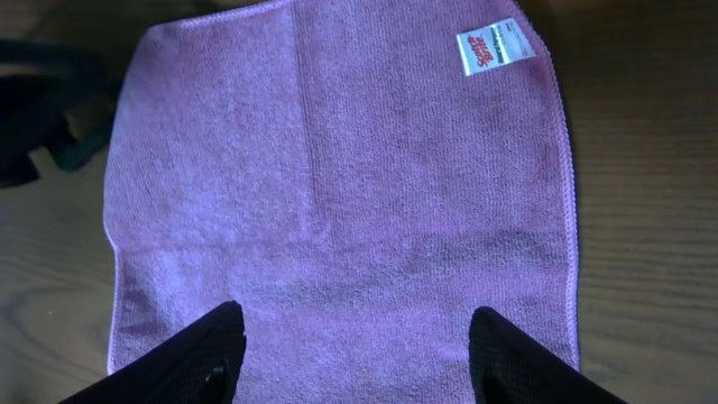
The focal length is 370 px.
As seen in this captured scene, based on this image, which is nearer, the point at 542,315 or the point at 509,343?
the point at 509,343

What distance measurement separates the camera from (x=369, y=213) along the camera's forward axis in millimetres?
215

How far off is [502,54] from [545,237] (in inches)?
3.77

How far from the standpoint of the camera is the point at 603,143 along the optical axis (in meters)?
0.17

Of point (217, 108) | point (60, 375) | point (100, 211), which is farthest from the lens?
point (60, 375)

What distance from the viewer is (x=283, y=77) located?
0.22m

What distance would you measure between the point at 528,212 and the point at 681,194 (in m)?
0.07

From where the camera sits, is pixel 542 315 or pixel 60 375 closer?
pixel 542 315

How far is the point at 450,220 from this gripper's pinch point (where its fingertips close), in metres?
0.12

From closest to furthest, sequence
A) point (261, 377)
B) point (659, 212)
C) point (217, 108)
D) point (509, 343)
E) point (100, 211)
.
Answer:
point (509, 343)
point (659, 212)
point (217, 108)
point (261, 377)
point (100, 211)

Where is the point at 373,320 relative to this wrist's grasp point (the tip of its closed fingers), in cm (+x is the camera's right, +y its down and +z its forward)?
(1.1, 3.9, 13.0)

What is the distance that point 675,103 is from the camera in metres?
0.16

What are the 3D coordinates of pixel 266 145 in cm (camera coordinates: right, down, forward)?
(-5.6, -3.5, 22.9)

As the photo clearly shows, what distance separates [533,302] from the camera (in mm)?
194

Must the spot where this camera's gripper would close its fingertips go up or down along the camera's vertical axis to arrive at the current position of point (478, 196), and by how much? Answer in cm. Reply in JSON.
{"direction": "up", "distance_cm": 3.7}

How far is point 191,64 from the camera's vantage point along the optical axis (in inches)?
9.34

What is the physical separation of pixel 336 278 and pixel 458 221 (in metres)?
0.08

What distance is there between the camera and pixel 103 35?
256 millimetres

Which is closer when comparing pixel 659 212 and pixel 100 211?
pixel 659 212

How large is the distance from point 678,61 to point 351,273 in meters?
0.19

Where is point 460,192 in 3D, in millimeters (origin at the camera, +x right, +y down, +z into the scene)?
(57, -4, 197)

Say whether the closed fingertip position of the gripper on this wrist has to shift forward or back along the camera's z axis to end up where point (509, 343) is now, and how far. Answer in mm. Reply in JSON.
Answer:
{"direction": "back", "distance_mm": 22}

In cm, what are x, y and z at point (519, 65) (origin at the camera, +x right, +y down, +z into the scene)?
(8.2, -6.7, 17.9)

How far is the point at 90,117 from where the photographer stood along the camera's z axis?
0.887 ft

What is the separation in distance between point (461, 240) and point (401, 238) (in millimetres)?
34

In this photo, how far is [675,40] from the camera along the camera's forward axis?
15.9cm
